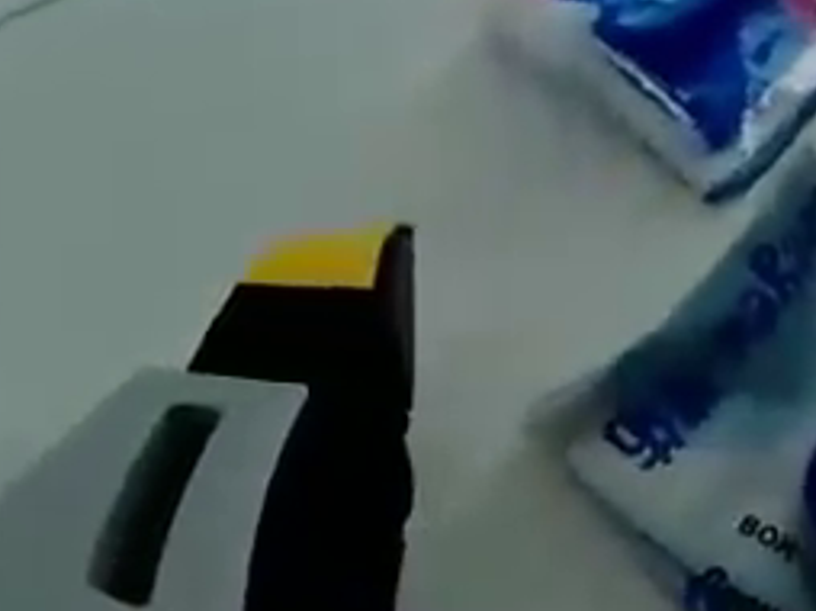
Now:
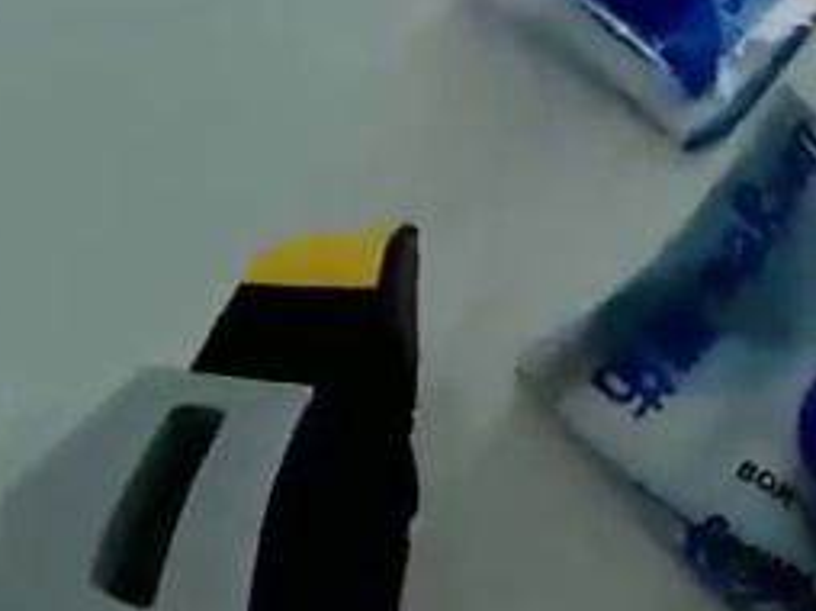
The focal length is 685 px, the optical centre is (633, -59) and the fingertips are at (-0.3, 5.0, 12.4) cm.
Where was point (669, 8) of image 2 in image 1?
[696, 59]
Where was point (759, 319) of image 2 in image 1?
[770, 378]
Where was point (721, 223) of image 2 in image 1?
[737, 283]
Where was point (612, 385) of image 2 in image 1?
[623, 438]
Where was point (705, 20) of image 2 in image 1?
[731, 71]
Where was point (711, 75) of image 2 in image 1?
[735, 128]
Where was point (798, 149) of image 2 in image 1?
out of view
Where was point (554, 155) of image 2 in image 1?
[572, 206]
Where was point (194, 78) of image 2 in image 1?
[214, 109]
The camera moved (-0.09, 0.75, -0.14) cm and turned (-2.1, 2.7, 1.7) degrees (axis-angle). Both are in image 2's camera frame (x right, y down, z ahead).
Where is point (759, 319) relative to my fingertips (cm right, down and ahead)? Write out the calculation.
Match in image 1: (770, 378)
Lens distortion: too large to triangulate
Estimated depth ≈ 13.7 cm
Right of the camera ≈ 2.9 cm
Down from the camera ≈ 8.6 cm
Offset = (right, down, depth) - fingertips = (2.9, 8.6, 13.7) - (-0.3, 5.0, 12.4) = (3.2, 3.6, 1.3) cm
Between the fingers? no
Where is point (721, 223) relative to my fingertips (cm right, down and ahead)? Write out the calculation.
Match in image 1: (737, 283)
Lens distortion: too large to triangulate
Estimated depth ≈ 14.5 cm
Right of the camera ≈ 2.0 cm
Down from the camera ≈ 6.4 cm
Offset = (right, down, depth) - fingertips = (2.0, 6.4, 14.5) - (-0.3, 5.0, 12.4) = (2.3, 1.4, 2.1) cm
Between the fingers? no
